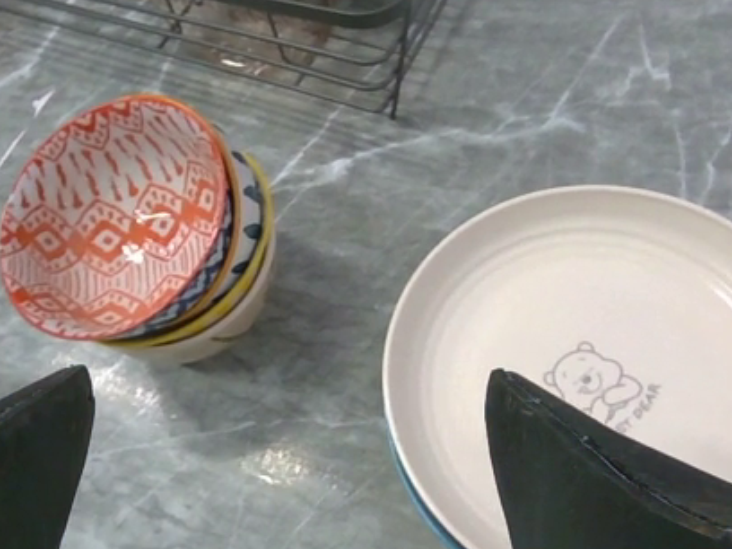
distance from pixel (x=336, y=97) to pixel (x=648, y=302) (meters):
0.232
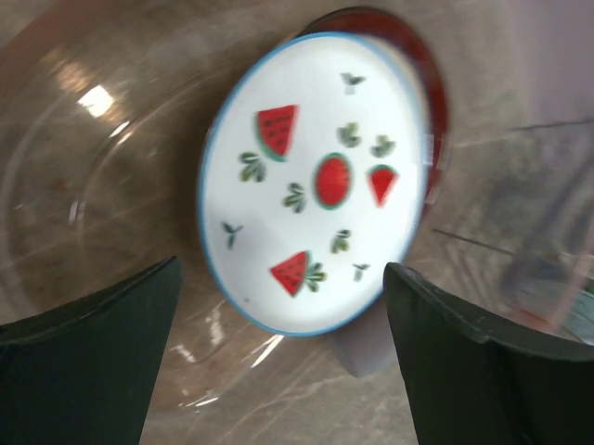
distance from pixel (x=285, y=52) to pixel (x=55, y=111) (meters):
0.138
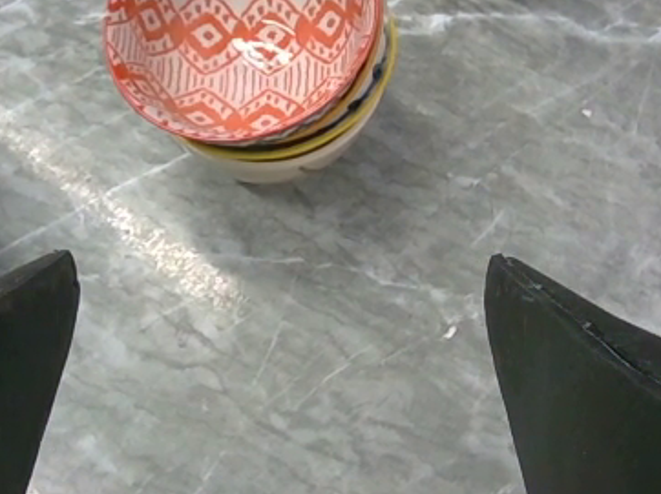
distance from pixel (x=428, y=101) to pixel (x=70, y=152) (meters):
0.203
